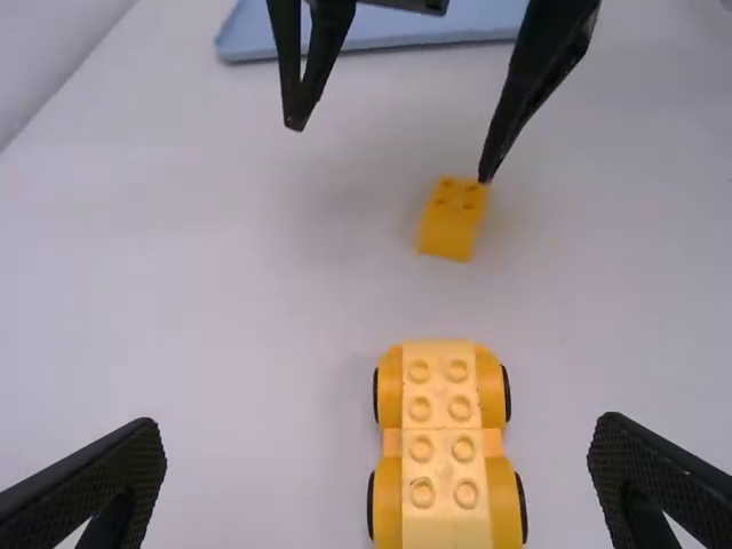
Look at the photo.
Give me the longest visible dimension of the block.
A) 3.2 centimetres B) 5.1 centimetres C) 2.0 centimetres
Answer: B
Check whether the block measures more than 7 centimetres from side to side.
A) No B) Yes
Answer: A
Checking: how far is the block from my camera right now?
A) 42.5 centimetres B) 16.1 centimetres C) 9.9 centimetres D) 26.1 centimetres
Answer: D
